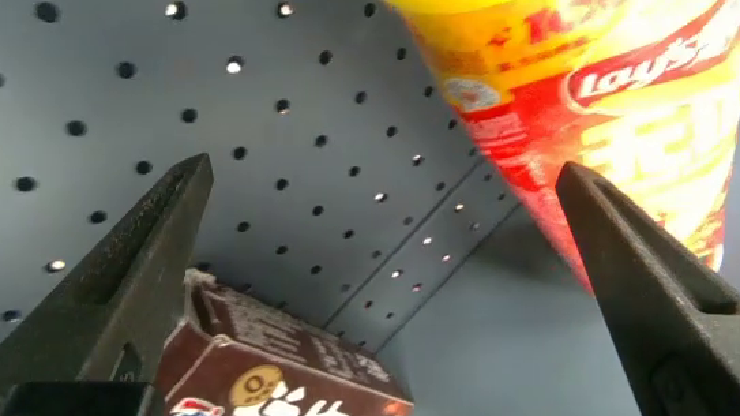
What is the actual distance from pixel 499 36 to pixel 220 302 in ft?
0.44

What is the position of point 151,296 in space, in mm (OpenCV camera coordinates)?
(-43, 17, 87)

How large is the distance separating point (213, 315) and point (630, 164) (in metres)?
0.14

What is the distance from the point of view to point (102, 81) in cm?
13.6

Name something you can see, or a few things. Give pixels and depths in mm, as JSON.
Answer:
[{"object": "back chips can", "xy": [608, 71], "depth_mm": 104}, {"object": "brown box", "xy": [282, 382], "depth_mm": 179}, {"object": "perforated back wall", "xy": [76, 71], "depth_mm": 132}]

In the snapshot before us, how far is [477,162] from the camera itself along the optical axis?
0.24 meters

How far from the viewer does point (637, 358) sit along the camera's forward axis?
9.3 centimetres

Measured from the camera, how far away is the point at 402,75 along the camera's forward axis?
189mm

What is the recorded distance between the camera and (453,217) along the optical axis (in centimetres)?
25.2

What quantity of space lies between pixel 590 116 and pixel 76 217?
6.42 inches

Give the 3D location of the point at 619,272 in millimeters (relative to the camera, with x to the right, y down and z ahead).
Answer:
(52, 13, 98)

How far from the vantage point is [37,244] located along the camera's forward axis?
0.15 metres

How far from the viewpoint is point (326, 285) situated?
230 millimetres

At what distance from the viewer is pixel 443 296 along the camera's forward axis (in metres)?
0.28

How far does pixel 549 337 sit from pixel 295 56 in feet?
0.61

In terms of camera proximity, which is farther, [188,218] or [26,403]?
[188,218]

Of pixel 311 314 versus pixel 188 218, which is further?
pixel 311 314

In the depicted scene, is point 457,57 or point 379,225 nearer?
point 457,57
